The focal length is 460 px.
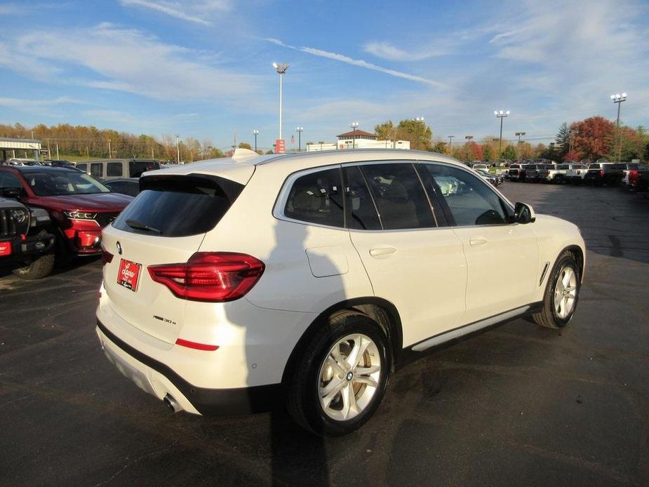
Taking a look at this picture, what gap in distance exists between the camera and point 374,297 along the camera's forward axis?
280 centimetres

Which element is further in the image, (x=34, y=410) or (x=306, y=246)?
(x=34, y=410)

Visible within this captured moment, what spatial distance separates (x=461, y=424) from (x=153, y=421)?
6.70ft

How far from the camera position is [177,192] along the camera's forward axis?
287 centimetres

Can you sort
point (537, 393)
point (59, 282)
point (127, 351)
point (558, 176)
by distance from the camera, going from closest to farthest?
point (127, 351)
point (537, 393)
point (59, 282)
point (558, 176)

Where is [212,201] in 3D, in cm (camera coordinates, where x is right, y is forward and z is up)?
(-64, 261, 24)

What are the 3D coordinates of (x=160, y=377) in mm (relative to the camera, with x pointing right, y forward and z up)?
(-895, 2508, -729)

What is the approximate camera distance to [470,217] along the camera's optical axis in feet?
12.0

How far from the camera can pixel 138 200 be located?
3188mm

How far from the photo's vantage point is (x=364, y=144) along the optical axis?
24.1m

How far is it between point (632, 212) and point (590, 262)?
453 inches

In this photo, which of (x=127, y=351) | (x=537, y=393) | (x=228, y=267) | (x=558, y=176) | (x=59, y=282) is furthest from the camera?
(x=558, y=176)

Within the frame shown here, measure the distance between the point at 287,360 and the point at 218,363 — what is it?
37cm

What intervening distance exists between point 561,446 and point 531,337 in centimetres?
187

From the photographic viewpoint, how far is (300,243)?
2.56 m

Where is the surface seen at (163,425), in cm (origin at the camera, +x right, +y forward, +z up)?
(-106, 304, -120)

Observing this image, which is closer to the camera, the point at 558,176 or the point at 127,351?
the point at 127,351

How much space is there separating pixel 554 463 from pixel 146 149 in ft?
261

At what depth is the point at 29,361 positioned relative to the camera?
3994 millimetres

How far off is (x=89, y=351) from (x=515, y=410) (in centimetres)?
362

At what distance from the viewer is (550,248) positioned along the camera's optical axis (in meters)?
4.27

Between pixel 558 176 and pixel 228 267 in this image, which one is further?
pixel 558 176

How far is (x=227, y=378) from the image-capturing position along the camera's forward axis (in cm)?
236
